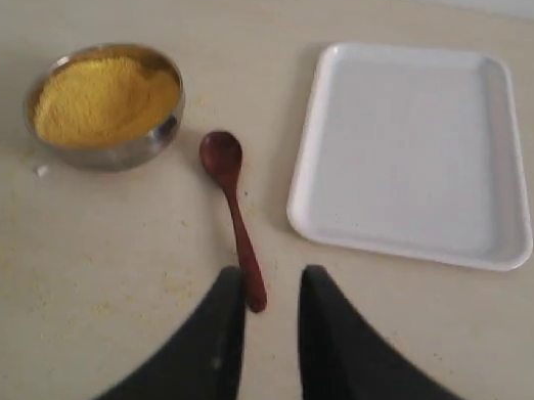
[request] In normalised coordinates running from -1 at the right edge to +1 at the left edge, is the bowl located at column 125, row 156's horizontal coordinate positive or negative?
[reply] positive
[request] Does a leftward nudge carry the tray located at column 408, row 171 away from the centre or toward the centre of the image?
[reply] toward the centre
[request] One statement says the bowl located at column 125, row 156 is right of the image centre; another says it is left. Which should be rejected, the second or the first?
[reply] the first
